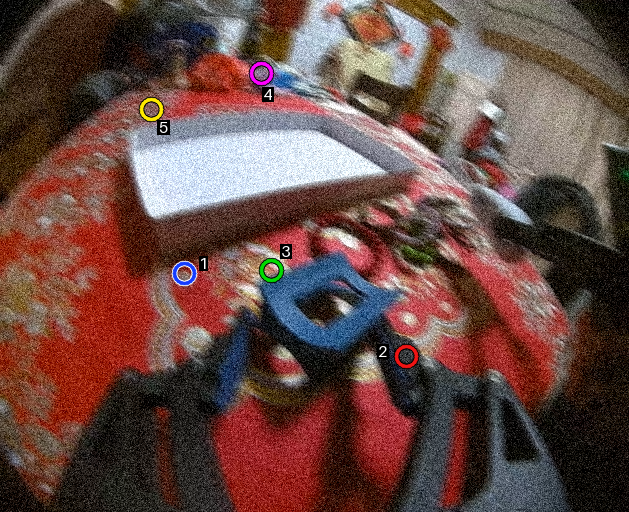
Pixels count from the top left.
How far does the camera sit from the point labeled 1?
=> 0.140 m.
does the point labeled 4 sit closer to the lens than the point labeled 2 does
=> No.
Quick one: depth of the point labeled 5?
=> 0.378 m.
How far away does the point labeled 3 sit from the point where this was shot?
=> 0.161 m.
